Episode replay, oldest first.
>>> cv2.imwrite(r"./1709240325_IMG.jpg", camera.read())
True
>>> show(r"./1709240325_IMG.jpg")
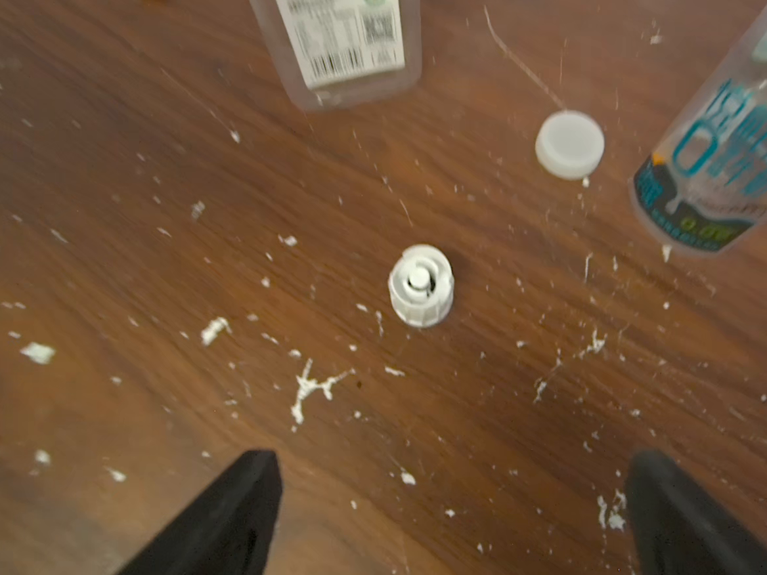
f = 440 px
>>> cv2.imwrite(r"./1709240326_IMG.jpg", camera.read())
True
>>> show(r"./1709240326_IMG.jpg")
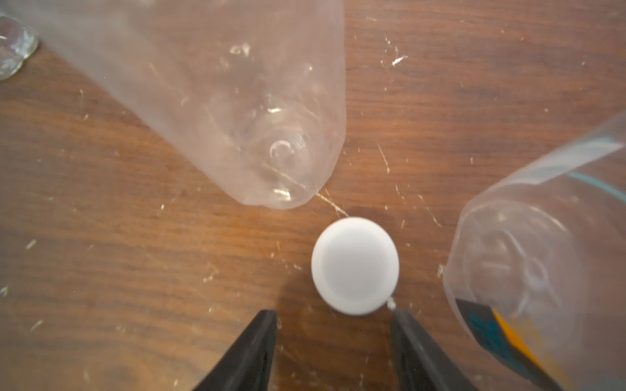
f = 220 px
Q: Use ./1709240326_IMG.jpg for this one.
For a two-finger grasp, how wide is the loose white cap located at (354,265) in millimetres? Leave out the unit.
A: 41
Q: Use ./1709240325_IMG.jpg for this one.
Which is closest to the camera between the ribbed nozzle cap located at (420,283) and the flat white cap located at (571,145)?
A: ribbed nozzle cap
